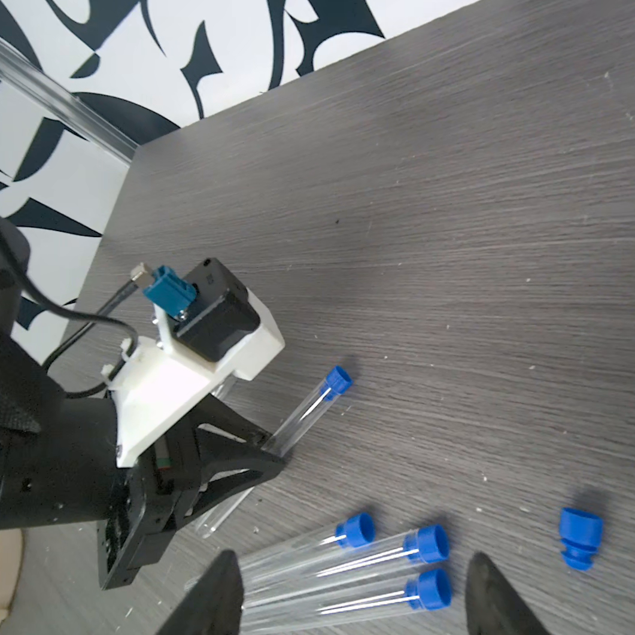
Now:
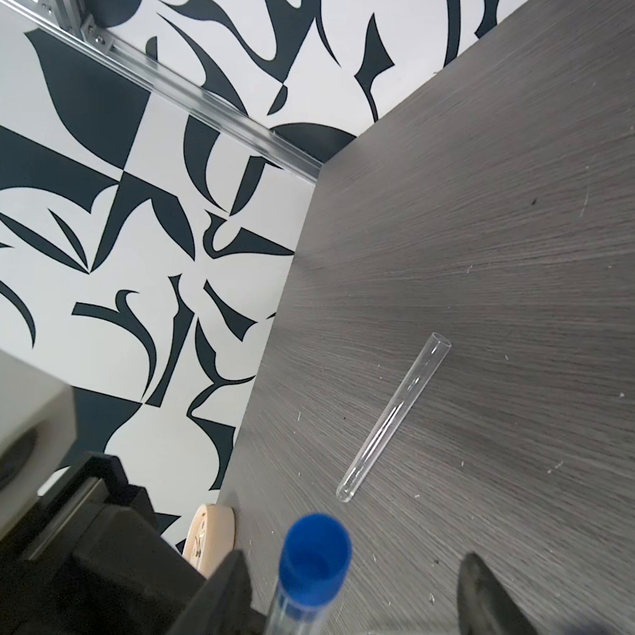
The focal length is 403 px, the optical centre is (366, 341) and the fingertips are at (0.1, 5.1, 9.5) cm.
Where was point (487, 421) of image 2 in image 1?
[300, 385]
